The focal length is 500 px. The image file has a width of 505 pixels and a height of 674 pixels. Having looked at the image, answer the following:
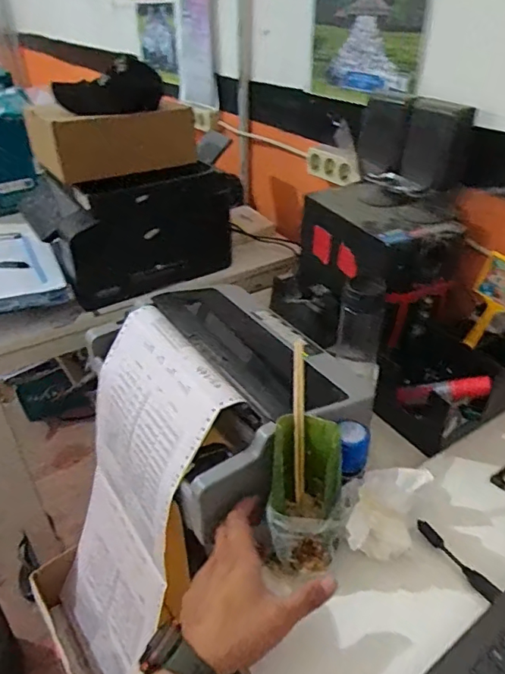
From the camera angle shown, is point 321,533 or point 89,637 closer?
point 321,533

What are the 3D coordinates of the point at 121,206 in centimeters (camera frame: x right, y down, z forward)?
(-23.3, -23.3, 88.1)

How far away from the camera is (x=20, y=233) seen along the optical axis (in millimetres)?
1148

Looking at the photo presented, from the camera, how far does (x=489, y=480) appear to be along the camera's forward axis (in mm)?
636

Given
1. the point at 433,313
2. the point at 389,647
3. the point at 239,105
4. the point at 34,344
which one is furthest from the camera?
the point at 239,105

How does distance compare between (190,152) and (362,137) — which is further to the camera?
(190,152)

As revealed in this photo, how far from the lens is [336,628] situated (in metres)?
0.508

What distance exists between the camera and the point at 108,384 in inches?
27.65

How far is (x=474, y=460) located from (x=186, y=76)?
1208mm

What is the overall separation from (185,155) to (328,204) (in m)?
0.332

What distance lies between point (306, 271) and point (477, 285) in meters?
0.388

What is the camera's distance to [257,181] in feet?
4.184

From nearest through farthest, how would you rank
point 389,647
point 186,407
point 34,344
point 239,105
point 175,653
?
point 175,653 → point 389,647 → point 186,407 → point 34,344 → point 239,105

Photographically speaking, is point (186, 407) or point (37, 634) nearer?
point (186, 407)

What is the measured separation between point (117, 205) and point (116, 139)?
0.117 metres

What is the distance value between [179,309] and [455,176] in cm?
45.4

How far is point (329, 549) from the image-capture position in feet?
1.751

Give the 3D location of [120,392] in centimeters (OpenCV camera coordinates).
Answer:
(-17.5, 7.4, 67.1)

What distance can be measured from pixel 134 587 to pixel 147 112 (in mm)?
772

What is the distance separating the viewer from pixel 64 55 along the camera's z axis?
240.7cm

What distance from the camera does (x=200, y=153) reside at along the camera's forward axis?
103.5 cm

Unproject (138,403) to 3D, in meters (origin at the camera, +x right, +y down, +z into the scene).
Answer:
(-0.148, 0.085, 0.652)

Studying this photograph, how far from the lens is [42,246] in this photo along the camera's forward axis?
0.951 metres
